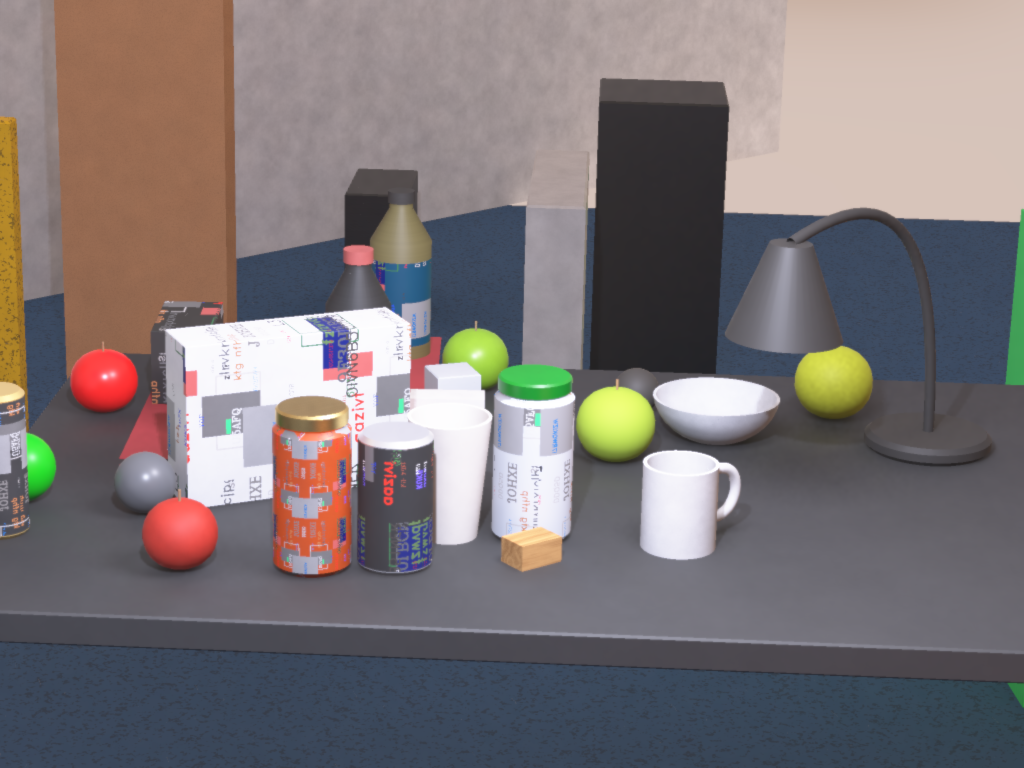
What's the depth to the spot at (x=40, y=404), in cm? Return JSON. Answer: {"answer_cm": 514}
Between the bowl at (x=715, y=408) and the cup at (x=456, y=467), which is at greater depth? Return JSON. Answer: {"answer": "bowl"}
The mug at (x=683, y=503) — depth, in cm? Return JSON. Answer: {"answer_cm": 210}
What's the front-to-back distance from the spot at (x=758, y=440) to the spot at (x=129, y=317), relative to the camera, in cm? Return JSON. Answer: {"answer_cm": 244}
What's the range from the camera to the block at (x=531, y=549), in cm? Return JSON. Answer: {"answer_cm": 208}
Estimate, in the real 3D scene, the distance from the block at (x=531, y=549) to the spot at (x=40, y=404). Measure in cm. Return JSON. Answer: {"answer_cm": 324}
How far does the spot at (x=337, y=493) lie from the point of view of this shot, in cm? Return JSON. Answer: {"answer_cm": 203}
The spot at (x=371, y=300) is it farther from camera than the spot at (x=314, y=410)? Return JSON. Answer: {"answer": true}
